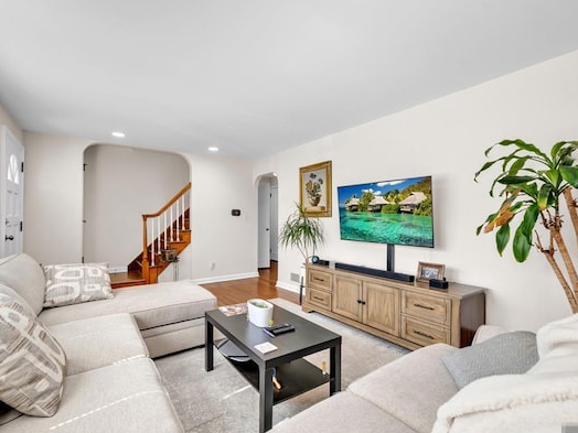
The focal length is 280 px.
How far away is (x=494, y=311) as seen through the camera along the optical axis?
242 cm

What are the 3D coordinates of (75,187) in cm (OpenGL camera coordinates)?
(-313, 42, -396)

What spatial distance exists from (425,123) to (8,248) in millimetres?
4723

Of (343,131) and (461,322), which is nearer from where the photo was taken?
(461,322)

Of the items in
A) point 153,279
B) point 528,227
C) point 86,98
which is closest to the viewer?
point 528,227

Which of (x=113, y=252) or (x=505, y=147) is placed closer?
(x=505, y=147)

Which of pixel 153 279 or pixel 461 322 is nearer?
pixel 461 322

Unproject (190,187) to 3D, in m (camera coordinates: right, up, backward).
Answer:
(-1.82, 0.52, -5.05)

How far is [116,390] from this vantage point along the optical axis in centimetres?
115

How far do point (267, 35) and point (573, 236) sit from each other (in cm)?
257

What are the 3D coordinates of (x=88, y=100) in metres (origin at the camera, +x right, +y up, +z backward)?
(-2.01, 1.16, -2.73)

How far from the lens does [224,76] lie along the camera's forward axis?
2.32 m

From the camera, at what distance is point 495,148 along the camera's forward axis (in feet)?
8.03

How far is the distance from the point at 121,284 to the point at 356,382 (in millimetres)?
4306

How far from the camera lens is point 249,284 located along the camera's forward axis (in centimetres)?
499

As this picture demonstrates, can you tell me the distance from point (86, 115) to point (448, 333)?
424cm

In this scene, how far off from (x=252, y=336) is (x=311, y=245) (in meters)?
2.64

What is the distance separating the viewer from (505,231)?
1.84m

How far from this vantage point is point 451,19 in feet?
5.60

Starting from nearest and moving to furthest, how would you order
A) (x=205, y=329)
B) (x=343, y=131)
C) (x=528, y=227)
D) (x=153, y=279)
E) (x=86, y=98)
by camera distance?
(x=528, y=227), (x=205, y=329), (x=86, y=98), (x=343, y=131), (x=153, y=279)

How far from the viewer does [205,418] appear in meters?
1.63

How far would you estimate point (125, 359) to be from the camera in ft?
4.78

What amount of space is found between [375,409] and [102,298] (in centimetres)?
243
